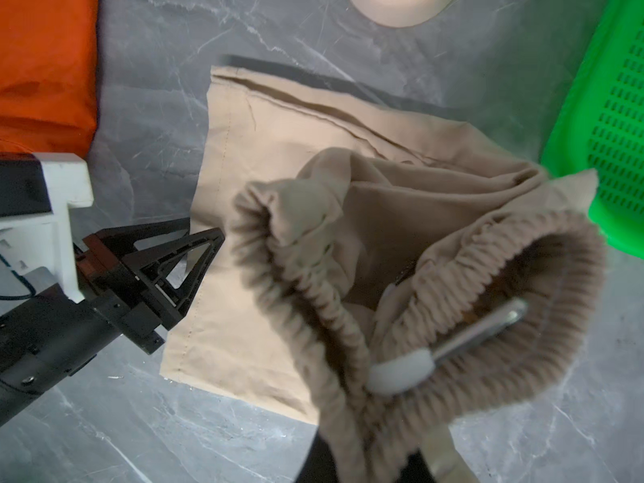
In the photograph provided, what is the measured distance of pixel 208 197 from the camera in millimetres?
305

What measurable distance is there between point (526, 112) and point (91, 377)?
21.71 inches

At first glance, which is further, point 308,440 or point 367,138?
point 308,440

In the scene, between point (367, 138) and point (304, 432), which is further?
point (304, 432)

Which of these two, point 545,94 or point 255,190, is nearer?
point 255,190

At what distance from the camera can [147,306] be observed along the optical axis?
234mm

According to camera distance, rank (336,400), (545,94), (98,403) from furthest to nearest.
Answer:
(98,403)
(545,94)
(336,400)

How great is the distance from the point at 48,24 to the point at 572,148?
0.472m

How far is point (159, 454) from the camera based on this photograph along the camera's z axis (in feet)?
1.197

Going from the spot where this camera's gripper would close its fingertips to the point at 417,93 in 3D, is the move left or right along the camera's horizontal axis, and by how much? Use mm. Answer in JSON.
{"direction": "right", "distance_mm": 81}

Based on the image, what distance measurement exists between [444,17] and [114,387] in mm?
520

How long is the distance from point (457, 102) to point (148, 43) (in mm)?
318

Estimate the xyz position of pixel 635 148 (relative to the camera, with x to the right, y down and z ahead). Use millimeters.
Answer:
(292, -82, 207)

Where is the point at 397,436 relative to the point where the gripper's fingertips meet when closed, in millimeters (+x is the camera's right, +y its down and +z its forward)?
(5, -4, -31)

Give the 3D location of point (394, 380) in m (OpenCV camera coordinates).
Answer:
(0.020, 0.034, 0.070)

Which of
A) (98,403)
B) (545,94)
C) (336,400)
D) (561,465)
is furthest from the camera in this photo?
(98,403)

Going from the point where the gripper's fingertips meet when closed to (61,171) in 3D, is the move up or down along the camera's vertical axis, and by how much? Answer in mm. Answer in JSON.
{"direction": "up", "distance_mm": 89}

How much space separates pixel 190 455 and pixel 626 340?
1.650 feet

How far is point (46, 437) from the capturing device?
1.286 feet

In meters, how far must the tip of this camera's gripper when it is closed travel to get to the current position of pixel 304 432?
0.279

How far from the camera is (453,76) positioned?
240 millimetres

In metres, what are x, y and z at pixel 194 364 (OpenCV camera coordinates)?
(-0.141, 0.131, 0.337)

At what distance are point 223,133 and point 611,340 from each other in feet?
1.465

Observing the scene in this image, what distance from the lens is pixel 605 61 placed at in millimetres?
142

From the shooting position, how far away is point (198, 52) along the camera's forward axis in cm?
29.0

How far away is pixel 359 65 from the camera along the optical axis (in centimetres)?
25.8

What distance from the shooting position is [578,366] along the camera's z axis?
0.823 ft
